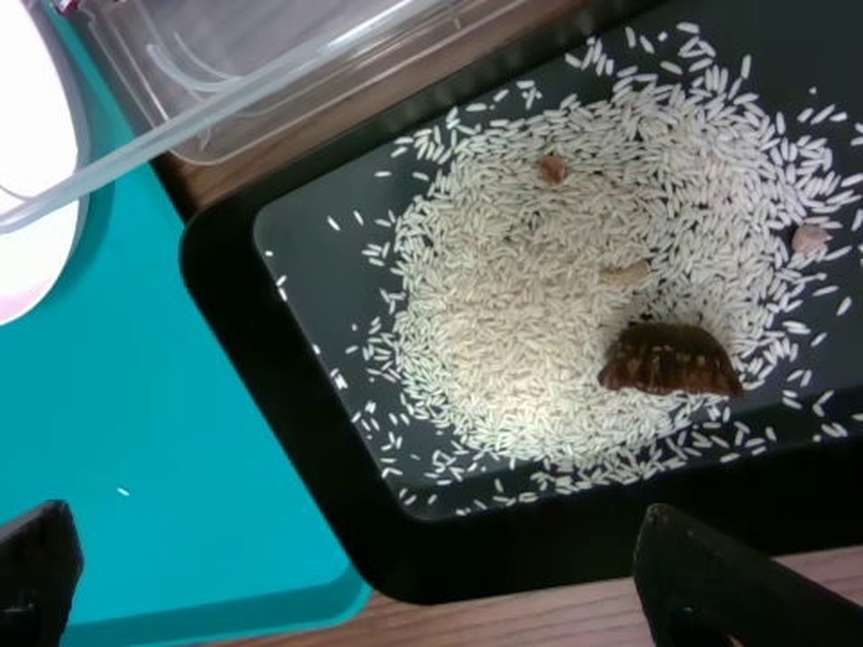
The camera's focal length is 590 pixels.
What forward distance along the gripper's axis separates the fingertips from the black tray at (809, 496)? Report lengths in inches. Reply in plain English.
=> 3.7 inches ahead.
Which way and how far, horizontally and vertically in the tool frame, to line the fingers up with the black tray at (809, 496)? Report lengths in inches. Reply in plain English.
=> Go 6.5 inches to the right and 2.9 inches down.
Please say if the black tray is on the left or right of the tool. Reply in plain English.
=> Confirmed: right.
